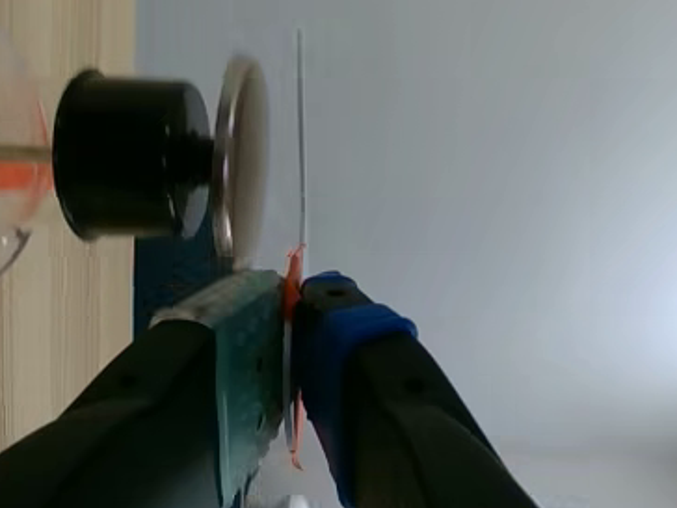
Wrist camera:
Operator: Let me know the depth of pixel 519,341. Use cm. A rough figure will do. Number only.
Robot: 195
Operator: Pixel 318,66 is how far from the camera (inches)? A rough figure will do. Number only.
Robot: 47
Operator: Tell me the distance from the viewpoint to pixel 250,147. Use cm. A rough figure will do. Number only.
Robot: 16
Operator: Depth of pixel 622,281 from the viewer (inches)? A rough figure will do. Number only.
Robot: 67
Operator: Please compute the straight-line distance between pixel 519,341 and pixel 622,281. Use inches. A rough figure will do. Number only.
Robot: 14
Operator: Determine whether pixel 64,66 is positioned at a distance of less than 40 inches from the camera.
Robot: Yes
